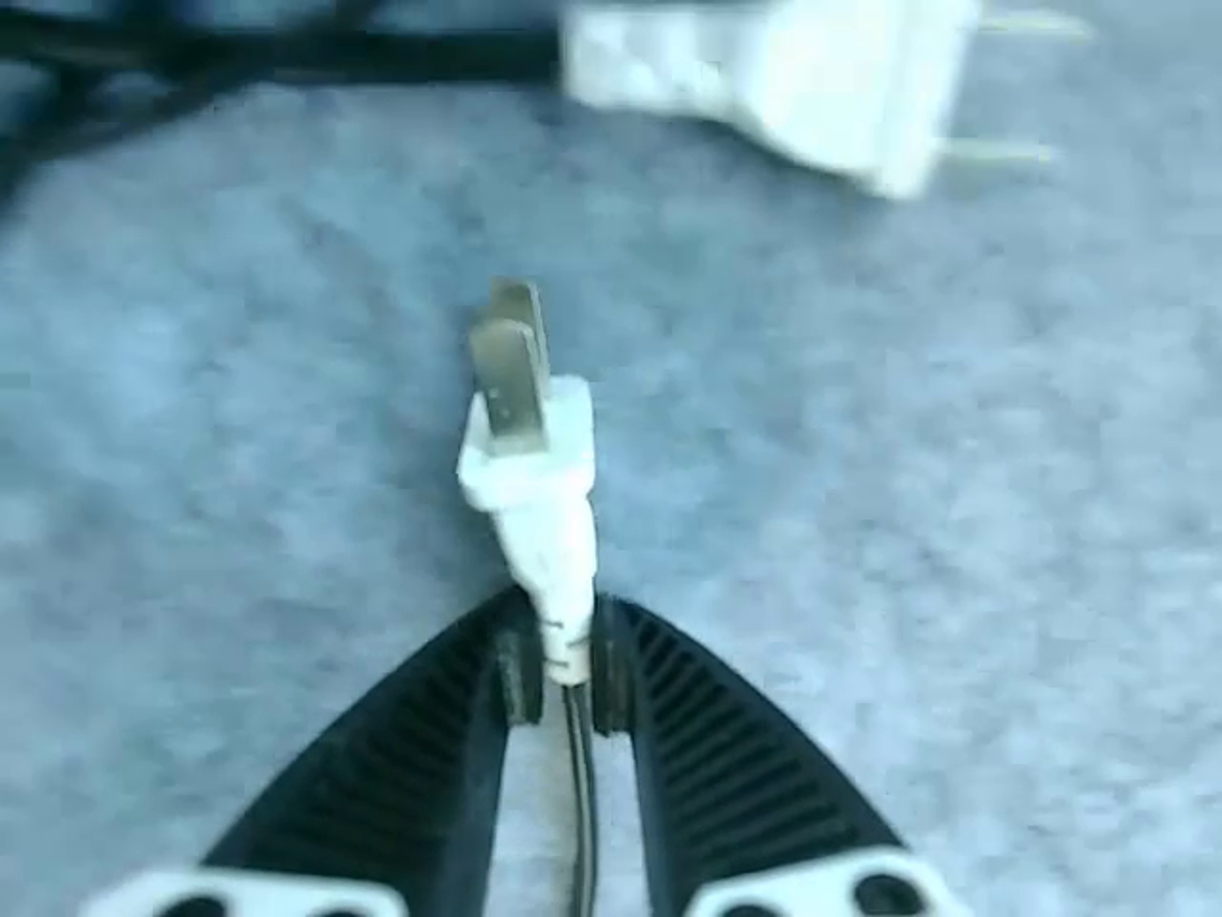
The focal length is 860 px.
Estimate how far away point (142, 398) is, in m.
0.11
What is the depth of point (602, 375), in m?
0.11
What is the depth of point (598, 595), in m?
0.12
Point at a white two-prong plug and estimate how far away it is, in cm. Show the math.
Pixel: (527, 444)
Edge pixels: (461, 483), (592, 483)
Size in pixels = 592 - 461 = 131 px
True size ~ 1.4 cm
Distance from the camera = focal length * true size / size in pixels = 860 * 1.4 / 131 = 9.2 cm
